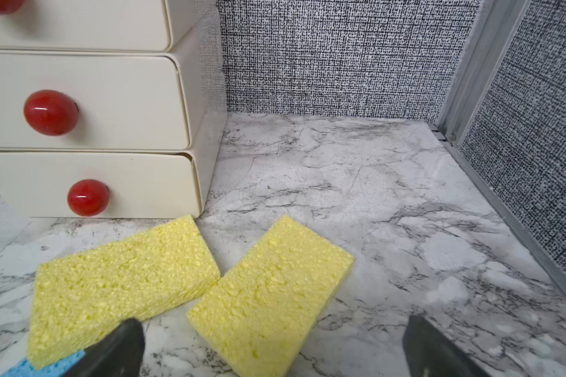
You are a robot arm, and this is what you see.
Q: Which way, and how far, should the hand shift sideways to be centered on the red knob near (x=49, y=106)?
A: 14.9 cm left
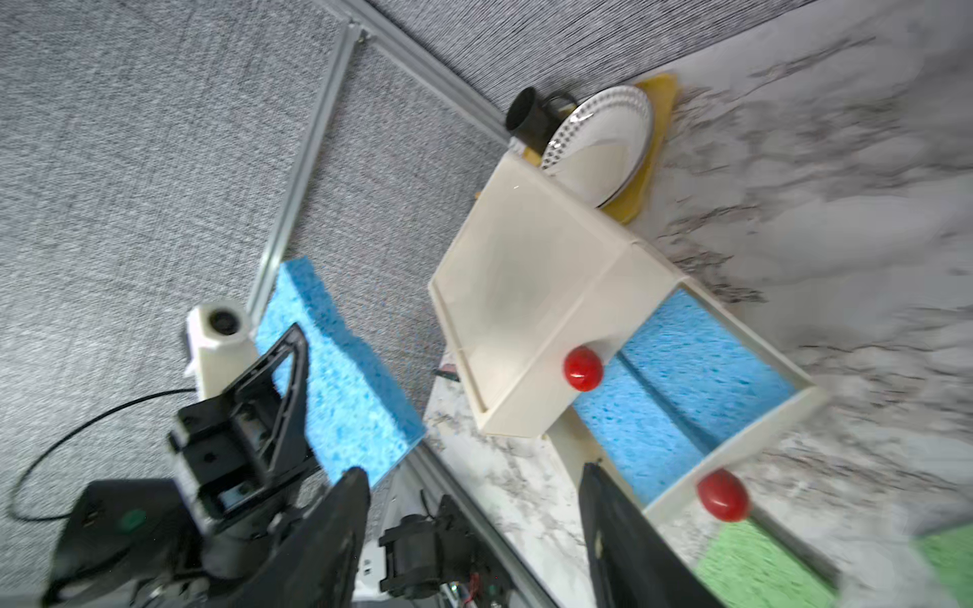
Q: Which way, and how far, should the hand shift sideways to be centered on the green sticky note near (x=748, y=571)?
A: 22.5 cm right
